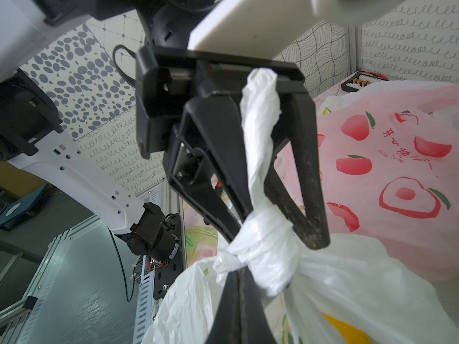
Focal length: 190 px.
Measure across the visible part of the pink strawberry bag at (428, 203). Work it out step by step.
Physical size ≈ 32.4 cm
Edges: (412, 90), (439, 278)
Apparent size = √((439 - 412)² + (278 - 90)²) = 190 px
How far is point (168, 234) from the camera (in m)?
0.465
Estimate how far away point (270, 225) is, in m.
0.079
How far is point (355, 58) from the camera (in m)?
0.668
